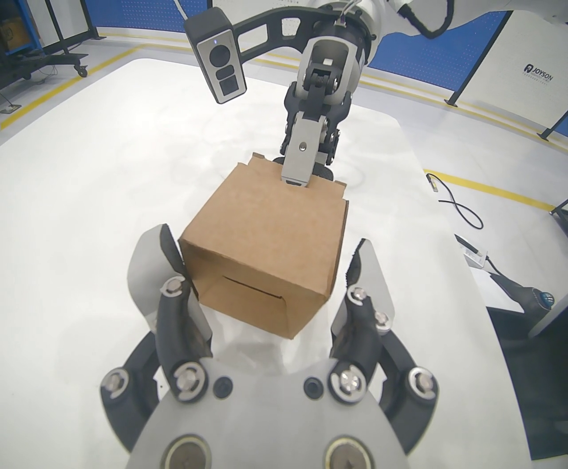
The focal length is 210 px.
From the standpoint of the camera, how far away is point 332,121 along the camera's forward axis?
160mm

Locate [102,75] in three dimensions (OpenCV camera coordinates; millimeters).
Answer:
(-1498, -1446, 1742)

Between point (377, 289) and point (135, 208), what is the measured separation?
8.76 inches

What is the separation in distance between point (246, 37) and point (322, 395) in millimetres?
3239

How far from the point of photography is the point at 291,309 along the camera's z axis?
11.5cm

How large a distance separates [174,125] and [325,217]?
293mm

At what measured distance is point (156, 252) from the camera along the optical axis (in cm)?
9.1

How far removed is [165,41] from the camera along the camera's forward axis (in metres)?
2.389

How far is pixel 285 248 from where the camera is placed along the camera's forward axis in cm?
10.4

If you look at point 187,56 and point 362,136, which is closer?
point 362,136

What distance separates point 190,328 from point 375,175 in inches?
12.83

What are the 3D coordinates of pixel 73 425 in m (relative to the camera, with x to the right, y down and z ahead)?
(-0.116, 0.110, 0.109)

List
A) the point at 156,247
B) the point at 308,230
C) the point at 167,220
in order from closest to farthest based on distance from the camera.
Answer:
the point at 156,247, the point at 308,230, the point at 167,220

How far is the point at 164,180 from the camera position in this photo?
0.238 metres

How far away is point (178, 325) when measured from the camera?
0.237ft

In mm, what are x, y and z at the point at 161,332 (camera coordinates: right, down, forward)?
(-37, 32, 70)

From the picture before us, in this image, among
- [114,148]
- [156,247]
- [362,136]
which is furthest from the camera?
[362,136]

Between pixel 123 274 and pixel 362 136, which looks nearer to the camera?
pixel 123 274

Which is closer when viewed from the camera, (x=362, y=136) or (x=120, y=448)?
(x=120, y=448)

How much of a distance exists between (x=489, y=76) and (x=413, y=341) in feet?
12.211

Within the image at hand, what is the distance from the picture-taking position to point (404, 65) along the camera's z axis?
2.324 meters

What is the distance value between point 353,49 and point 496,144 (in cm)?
297.8

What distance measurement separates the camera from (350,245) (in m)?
0.227
